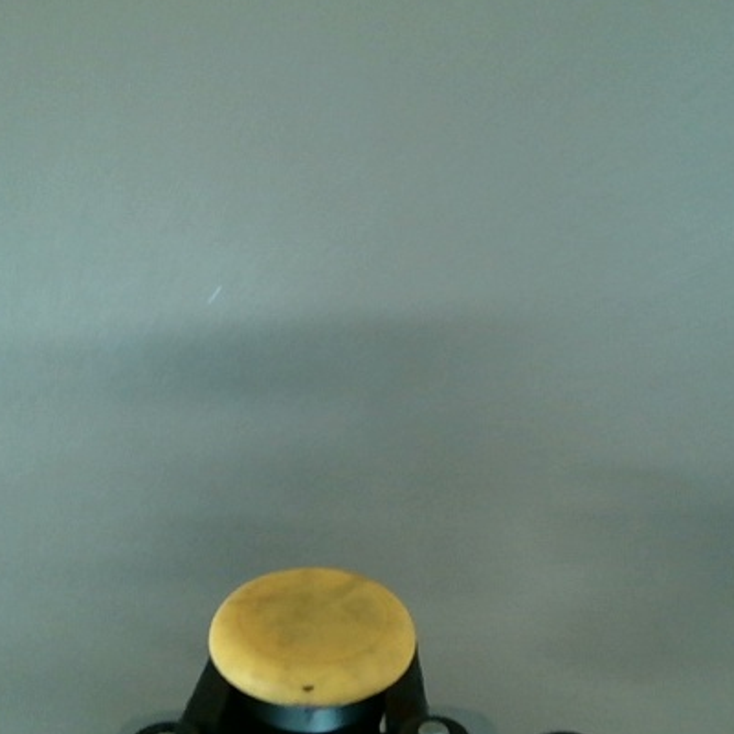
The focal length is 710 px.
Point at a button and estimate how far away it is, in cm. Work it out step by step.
Position in the image: (312, 633)
Opposite edges: (208, 637), (415, 637)
Span in the image = 415 - 208 = 207 px
Real span ≈ 4.1 cm
Depth = focal length * real span / span in the image = 710 * 4.1 / 207 = 14.1 cm
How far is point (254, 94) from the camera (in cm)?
26.5
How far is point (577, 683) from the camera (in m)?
0.273
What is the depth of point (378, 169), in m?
0.260
